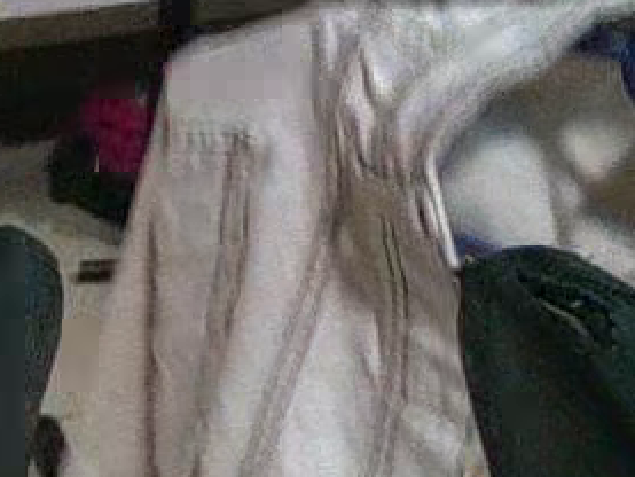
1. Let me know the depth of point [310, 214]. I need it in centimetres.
30.4 centimetres
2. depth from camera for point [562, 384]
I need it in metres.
0.081 metres
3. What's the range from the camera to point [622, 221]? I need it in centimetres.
30.5 centimetres
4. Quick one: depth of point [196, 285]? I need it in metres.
0.342 metres
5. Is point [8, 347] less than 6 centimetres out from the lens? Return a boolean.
false
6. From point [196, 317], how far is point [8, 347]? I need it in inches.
10.4 inches
